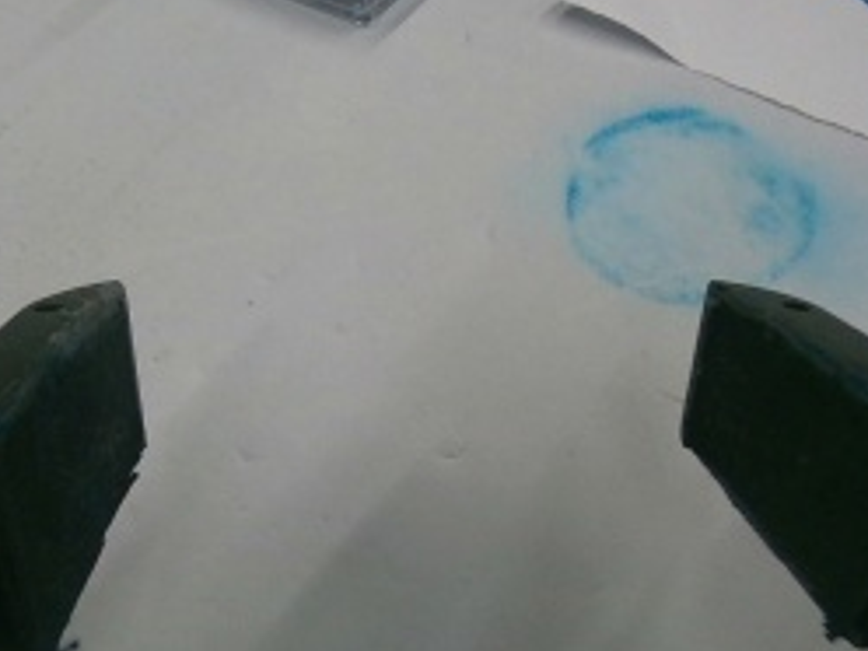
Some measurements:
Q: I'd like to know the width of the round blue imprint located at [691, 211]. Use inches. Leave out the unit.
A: 1.8
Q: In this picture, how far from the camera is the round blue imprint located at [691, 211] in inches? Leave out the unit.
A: 5.7
